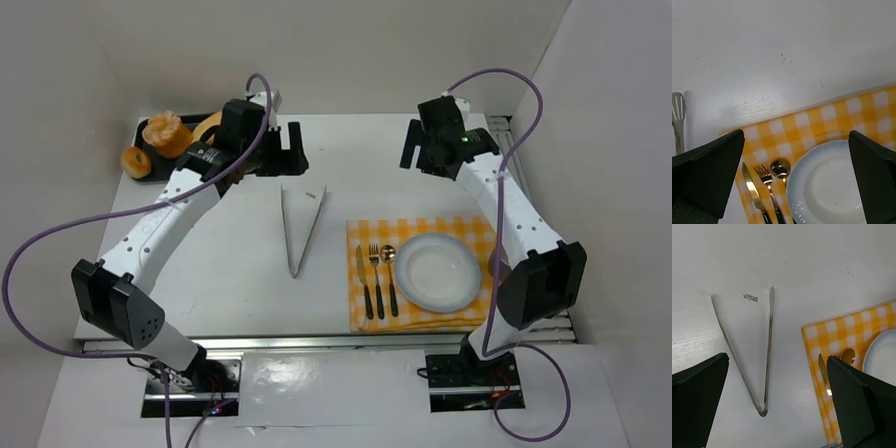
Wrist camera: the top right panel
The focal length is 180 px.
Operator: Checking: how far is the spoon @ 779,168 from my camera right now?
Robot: 36.2 cm
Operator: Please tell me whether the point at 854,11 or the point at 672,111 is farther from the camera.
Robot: The point at 672,111
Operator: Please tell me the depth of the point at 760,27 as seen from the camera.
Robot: 34.8 cm
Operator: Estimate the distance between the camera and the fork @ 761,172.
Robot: 37.8 cm
